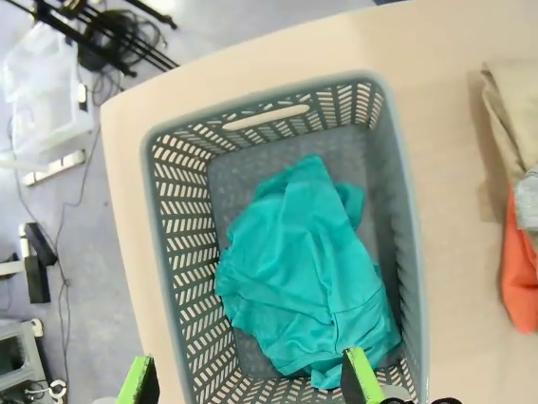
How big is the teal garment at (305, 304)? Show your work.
True span ≈ 23.6 cm
Opposite edges: (273, 177), (326, 388)
Apparent span = √((326 - 273)² + (388 - 177)²) = 218 px
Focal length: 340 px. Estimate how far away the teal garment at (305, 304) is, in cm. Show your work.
Depth = focal length · true span / apparent span = 340 · 23.6 / 218 = 36.8 cm
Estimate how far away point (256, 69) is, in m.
0.380
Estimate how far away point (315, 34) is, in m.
0.352
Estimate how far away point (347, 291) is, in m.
0.301
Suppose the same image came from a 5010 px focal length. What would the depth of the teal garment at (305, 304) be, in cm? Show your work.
Depth = focal length · true span / apparent span = 5010 · 23.6 / 218 = 542.4 cm
